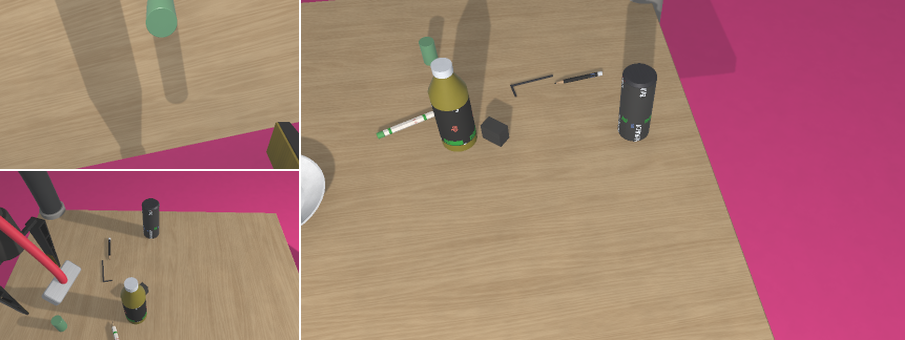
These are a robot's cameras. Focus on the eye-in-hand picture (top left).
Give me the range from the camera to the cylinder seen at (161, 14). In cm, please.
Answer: approx. 22.5 centimeters
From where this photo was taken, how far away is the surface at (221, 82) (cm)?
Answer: approx. 32.0 centimeters
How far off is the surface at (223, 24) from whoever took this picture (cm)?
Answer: approx. 27.8 centimeters
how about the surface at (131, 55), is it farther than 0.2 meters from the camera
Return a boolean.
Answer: true
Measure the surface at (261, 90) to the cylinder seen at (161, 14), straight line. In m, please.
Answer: approx. 0.173 meters
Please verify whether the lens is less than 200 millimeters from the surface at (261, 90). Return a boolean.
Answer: false
